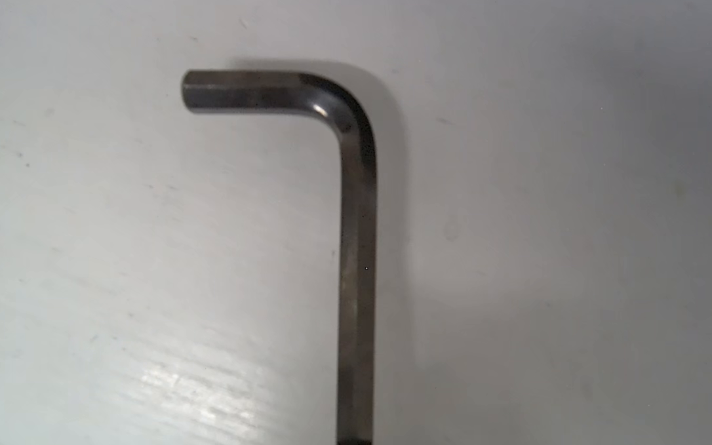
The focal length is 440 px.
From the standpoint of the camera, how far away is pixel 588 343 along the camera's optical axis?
0.11 m

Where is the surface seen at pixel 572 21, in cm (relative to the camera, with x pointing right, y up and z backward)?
(5.2, 4.5, -11.0)

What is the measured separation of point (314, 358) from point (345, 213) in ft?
0.12

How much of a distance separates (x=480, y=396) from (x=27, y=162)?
126 mm

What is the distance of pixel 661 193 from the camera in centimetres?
10.9

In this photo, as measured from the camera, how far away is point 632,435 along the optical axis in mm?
109

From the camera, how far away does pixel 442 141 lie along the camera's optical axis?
0.11 m

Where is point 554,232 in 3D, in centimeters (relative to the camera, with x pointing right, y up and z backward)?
(4.8, -0.2, -10.9)

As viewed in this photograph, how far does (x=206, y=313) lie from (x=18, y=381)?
0.05 m

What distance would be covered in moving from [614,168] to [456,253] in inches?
1.67

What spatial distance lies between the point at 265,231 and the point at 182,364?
3.8cm

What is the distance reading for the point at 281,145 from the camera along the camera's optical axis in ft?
0.36

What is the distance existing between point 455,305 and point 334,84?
0.06 metres

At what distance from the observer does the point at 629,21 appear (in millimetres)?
110

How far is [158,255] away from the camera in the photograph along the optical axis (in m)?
0.11

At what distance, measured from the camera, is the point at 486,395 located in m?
0.11

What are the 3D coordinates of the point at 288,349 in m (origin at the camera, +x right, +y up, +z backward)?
(-0.017, -0.030, -0.109)

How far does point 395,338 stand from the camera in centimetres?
10.9
